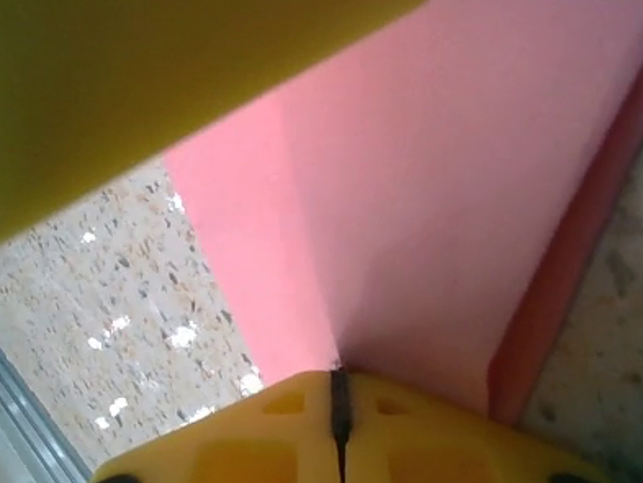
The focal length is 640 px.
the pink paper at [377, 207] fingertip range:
0.034 meters.
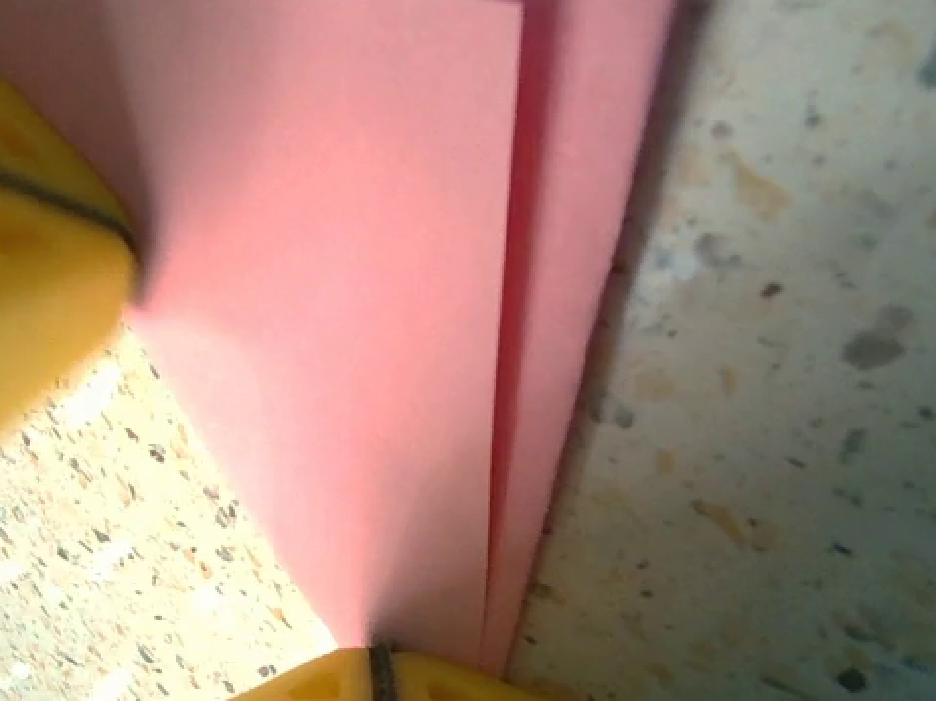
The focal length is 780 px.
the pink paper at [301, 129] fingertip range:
0.065 meters.
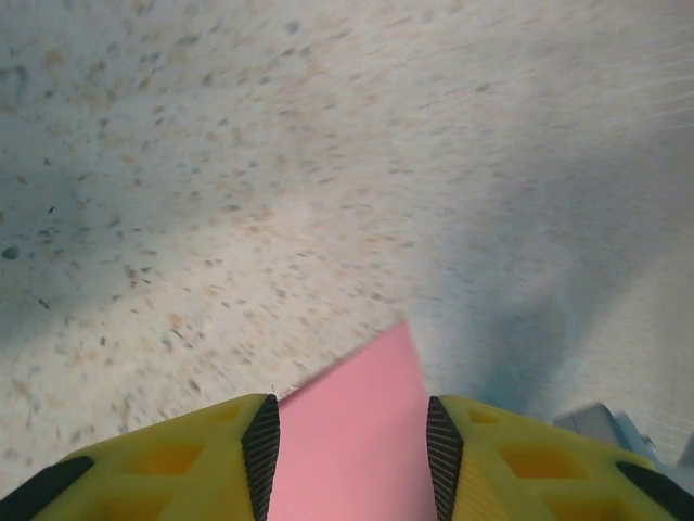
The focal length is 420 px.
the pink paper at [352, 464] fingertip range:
0.096 meters.
